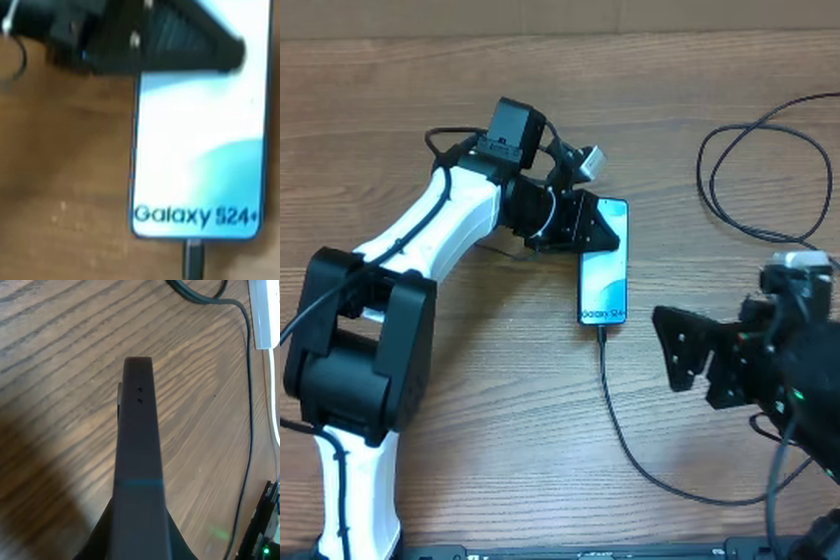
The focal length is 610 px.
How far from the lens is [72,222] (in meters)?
0.43

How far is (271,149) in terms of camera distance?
0.39 metres

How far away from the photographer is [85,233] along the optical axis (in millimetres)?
424

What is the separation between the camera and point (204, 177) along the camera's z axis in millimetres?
335

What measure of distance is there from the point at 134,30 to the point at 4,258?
0.23 m

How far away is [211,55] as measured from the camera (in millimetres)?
293

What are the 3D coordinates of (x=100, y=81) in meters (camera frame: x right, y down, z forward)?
(-0.030, -0.045, 0.465)

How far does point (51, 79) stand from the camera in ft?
1.60

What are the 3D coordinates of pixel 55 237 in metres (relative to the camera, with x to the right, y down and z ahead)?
(-0.059, 0.068, 0.433)

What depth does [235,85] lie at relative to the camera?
33.5 centimetres

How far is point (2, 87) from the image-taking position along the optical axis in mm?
507

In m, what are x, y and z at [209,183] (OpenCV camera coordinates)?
(0.038, 0.023, 0.336)

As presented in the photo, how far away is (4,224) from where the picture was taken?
455 millimetres
